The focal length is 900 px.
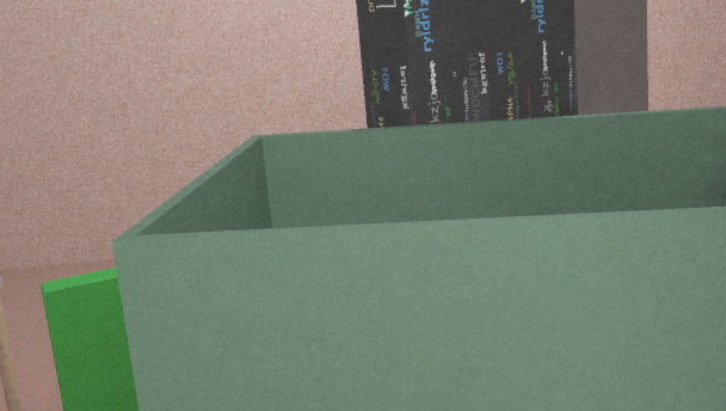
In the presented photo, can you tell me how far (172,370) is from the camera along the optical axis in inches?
17.17

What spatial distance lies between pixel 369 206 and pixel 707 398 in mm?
314

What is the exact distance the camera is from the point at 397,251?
405mm

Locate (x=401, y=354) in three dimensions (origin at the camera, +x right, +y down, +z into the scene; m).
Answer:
(0.018, 0.069, 0.418)

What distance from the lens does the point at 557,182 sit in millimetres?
640

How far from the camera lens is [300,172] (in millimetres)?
664

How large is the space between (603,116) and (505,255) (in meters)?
0.26

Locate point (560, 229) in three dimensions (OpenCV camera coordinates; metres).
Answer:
(0.087, 0.011, 0.392)

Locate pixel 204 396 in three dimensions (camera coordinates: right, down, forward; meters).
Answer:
(-0.076, 0.092, 0.437)

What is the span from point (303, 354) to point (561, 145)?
11.46 inches

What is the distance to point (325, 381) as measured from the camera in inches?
16.80

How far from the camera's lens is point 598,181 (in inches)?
25.03

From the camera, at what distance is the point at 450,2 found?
667 mm

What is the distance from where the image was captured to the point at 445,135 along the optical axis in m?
0.64

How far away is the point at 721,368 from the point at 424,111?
324mm

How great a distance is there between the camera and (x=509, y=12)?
710 mm
